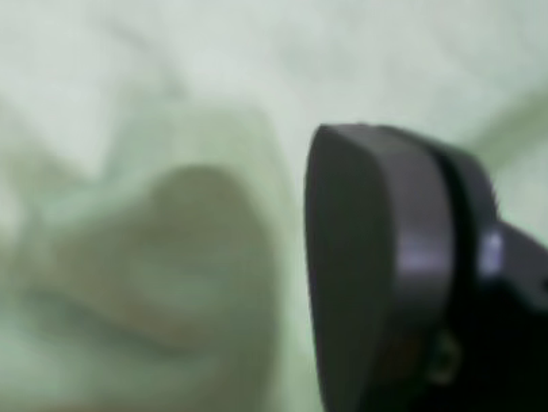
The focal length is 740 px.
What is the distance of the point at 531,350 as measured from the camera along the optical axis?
7.9 centimetres

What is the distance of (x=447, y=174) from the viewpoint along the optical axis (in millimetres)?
86

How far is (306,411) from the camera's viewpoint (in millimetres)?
141

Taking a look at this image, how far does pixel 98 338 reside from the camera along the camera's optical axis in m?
0.142

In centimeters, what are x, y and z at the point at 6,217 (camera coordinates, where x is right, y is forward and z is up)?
(-5.5, 14.3, -0.2)

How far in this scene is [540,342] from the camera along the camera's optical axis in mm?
78

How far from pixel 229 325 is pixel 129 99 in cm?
5.1

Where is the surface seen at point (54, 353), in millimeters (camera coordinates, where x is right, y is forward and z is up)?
(-43, 140, -29)

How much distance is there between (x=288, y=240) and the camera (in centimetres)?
14.4

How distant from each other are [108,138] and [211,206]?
2.6cm

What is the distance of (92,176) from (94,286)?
0.022 meters

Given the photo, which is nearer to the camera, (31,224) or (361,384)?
(361,384)

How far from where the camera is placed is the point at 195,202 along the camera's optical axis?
144mm

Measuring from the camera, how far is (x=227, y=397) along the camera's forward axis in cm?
13.8

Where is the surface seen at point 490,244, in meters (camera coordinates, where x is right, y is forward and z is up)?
(0.022, 0.082, -0.004)

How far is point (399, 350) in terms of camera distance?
8.4 cm

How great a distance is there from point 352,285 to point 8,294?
80 millimetres

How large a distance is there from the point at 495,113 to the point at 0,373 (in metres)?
0.111

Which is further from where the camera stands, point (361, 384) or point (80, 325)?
point (80, 325)

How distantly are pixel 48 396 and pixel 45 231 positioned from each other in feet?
0.107
